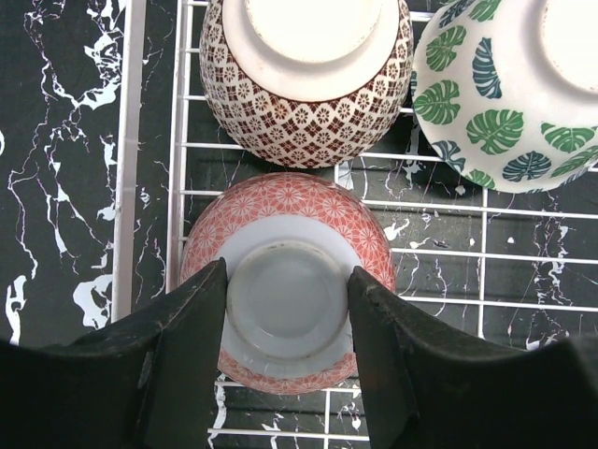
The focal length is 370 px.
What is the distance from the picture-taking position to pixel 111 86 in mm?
245

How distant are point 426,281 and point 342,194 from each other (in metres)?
0.112

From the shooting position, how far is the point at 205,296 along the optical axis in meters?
0.113

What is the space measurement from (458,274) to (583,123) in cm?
11.9

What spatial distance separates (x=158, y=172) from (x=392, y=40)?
6.57 inches

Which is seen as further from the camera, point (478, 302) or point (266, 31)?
point (478, 302)

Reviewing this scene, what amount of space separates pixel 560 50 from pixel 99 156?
0.851ft

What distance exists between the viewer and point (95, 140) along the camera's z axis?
0.245 metres

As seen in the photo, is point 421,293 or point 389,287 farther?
point 421,293

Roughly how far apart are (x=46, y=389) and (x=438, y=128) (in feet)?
0.641

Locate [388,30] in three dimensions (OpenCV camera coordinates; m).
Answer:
(0.040, -0.081, 0.151)

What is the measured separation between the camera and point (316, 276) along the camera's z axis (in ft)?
0.460

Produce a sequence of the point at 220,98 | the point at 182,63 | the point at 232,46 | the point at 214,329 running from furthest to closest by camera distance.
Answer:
1. the point at 182,63
2. the point at 220,98
3. the point at 232,46
4. the point at 214,329

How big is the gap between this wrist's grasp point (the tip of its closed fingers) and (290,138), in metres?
0.064

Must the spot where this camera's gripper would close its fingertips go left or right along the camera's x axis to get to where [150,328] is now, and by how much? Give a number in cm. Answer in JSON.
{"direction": "left", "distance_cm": 3.0}

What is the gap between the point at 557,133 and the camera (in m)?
0.160

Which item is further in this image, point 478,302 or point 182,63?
point 478,302

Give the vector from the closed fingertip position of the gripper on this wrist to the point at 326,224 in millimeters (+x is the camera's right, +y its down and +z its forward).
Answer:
(16, -20, 4)

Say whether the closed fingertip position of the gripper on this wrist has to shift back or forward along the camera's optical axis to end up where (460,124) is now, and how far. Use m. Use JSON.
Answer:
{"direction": "forward", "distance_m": 0.031}

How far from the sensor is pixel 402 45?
0.159m

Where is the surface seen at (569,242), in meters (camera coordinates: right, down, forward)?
(0.189, 0.011, 0.247)

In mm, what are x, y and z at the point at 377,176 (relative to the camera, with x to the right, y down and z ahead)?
(57, -34, 246)

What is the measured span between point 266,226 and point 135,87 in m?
0.076

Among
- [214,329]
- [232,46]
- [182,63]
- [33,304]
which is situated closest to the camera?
[214,329]

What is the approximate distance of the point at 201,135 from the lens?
0.803ft

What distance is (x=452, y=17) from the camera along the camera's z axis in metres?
0.184

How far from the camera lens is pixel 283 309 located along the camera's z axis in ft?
0.465
